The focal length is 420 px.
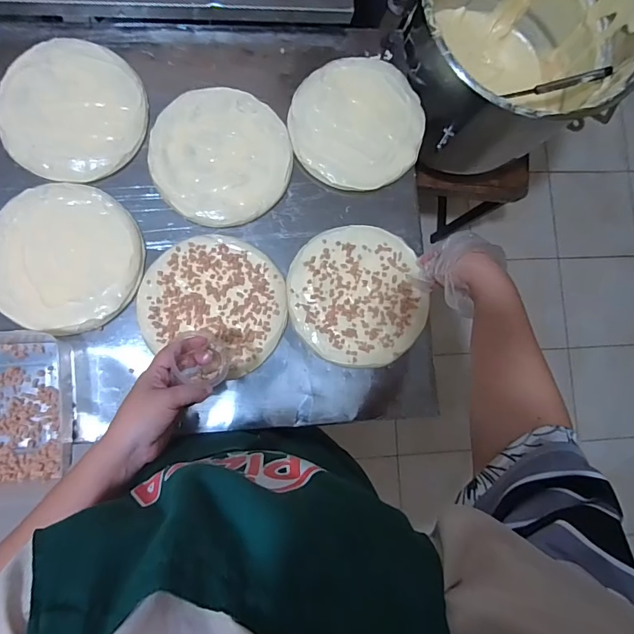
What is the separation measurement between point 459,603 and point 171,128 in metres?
0.621

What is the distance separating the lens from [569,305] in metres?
1.475

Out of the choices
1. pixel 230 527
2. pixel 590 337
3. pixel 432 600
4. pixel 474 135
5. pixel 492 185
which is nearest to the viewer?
pixel 432 600

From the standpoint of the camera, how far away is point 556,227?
58.59 inches

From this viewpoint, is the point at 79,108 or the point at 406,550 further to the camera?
the point at 79,108

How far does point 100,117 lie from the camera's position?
574 mm

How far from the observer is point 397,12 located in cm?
74.0

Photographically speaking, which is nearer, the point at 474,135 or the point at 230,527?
the point at 230,527

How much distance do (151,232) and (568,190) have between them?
4.693 feet

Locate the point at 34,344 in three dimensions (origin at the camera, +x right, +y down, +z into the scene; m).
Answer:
(-0.381, 0.036, 0.545)

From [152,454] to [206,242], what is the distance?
30.3cm

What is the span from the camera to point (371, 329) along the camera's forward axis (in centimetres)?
60.3

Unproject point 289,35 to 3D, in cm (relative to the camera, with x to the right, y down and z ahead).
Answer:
(-4.4, -43.7, 64.4)

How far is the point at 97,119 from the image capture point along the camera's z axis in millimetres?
573

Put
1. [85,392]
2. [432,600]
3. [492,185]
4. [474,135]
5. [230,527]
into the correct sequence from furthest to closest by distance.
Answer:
[492,185] > [474,135] > [85,392] > [230,527] > [432,600]

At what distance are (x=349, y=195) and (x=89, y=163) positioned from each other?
37.7cm

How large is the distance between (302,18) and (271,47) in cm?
6.0

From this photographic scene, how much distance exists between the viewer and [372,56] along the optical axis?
647mm

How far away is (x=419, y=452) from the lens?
51.44 inches

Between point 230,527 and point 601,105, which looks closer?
point 230,527

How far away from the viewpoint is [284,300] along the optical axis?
1.939 feet

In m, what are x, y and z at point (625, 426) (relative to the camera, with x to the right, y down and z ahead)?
(0.986, 0.350, 1.448)

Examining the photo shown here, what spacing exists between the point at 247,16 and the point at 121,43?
19.2 centimetres
